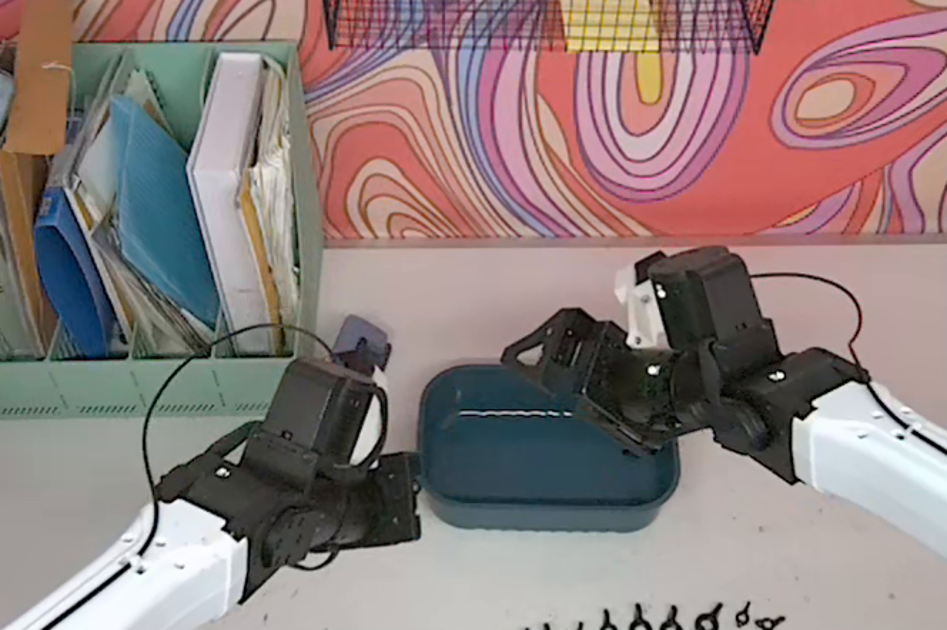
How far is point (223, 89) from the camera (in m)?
0.997
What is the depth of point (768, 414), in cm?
64.7
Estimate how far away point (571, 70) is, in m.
1.099
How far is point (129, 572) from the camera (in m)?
0.538
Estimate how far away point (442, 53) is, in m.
1.079
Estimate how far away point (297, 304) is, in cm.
105.7
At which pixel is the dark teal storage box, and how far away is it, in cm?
(494, 455), 104.3 cm
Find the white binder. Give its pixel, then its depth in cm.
(243, 146), 94.3 cm
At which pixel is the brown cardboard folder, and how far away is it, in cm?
(39, 128), 85.7 cm
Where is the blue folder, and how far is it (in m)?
(163, 241), 0.976 m
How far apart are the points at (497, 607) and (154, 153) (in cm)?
51.5
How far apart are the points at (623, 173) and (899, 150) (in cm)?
30.9
